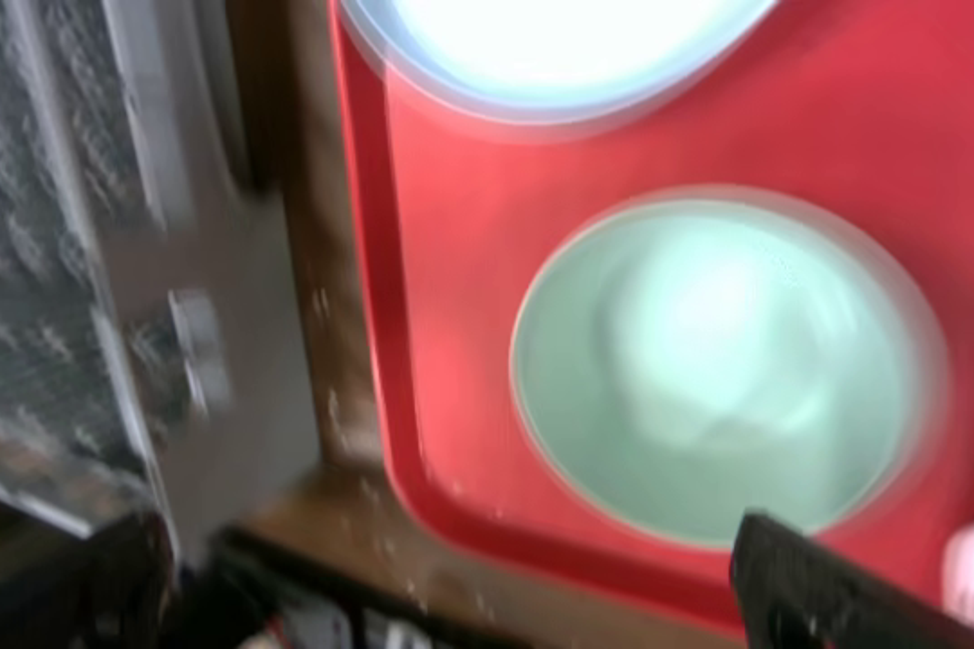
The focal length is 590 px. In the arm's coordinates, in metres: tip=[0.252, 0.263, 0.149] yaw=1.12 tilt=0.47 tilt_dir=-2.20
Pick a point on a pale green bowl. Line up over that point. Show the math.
Pale green bowl: at (727, 348)
Spot straight below the gripper: (634, 291)
Offset right in the picture ≈ 0.036 m
Offset up in the picture ≈ -0.017 m
Picture right, in the arm's axes = (cos(yaw), sin(yaw)) = (cos(1.12), sin(1.12)) = (0.436, 0.900)
Picture up, in the arm's axes = (-sin(yaw), cos(yaw)) = (-0.900, 0.436)
Move = offset right × picture right + offset up × picture up = 0.036 × (0.436, 0.900) + (-0.017) × (-0.900, 0.436) = (0.031, 0.025) m
New position = tip + move = (0.252, 0.263) + (0.031, 0.025) = (0.283, 0.288) m
Length of the move = √(0.031² + 0.025²) = 0.040 m
Lined up already (within 0.02 m)? 0.040 ≥ 0.02, so no
